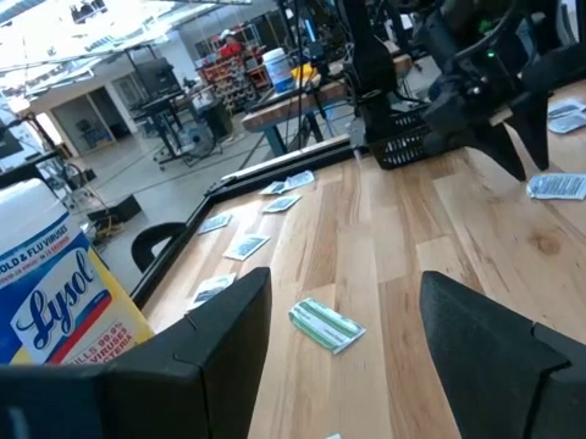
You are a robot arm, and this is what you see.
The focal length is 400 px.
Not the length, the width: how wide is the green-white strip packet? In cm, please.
About 3.6cm.

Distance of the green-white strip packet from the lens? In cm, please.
About 36.7cm.

